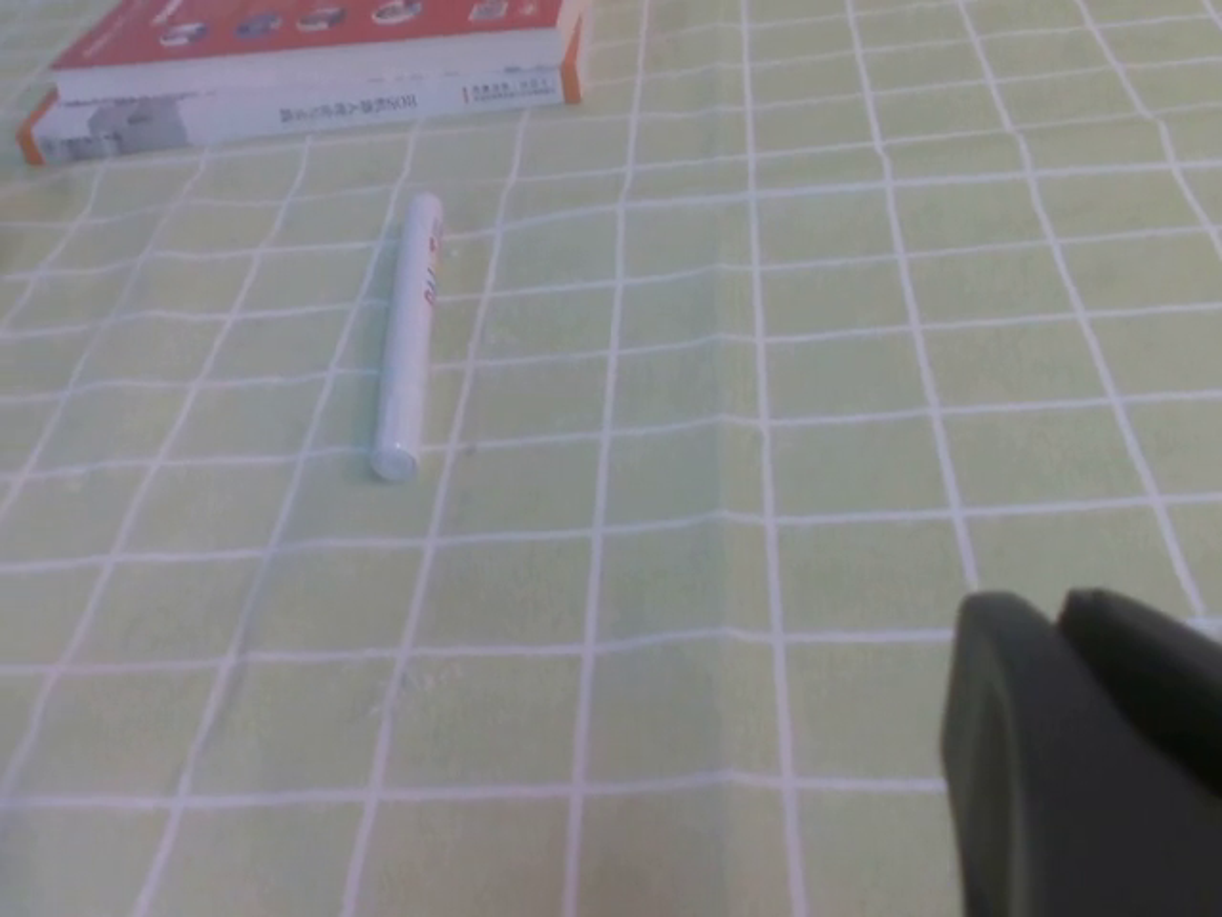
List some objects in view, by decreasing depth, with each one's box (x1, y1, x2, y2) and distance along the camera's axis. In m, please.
- red and white book: [52, 0, 590, 103], 0.522 m
- red and white book: [17, 23, 588, 164], 0.519 m
- white marker pen: [370, 193, 443, 481], 0.350 m

